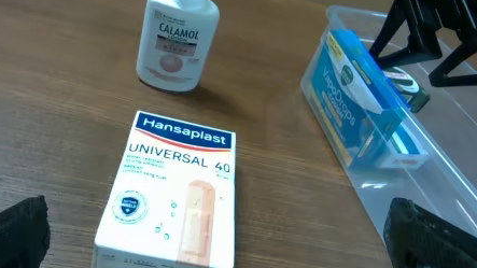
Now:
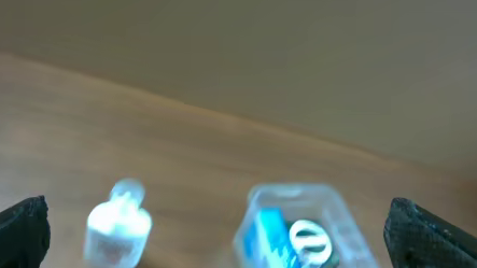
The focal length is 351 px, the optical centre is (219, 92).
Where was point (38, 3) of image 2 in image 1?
out of view
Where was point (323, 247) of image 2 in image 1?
[410, 81]
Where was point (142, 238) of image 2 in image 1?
[210, 27]
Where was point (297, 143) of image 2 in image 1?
hidden
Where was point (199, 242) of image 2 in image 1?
[261, 81]
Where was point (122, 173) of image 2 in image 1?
hidden
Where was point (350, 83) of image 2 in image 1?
out of view
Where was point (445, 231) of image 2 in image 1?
on the gripper
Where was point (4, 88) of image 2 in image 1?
out of view
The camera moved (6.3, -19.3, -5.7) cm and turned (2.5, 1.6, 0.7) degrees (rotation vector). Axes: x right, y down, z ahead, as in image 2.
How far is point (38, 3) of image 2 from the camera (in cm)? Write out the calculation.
In image 1: out of view, so can't triangulate
Depth by eye ≈ 56.4 cm
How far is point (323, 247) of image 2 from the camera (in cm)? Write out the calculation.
In image 1: (410, 81)
Lens distortion: small
With the camera's turn undone = (410, 81) rotated by (-2.5, -1.6, -0.7) degrees = (397, 94)
Disparity in y = 94 − 247 = -153 px
Pixels from centre = 94 − 92 = 2 px
Depth = (focal length × move down − pixels from centre × move ahead) / disparity = (351 × (-19.3) − 2 × (-5.7)) / (-153) = (-6774.3 − (-11.4)) / (-153) = -6762.9 / (-153) = 44.2 cm
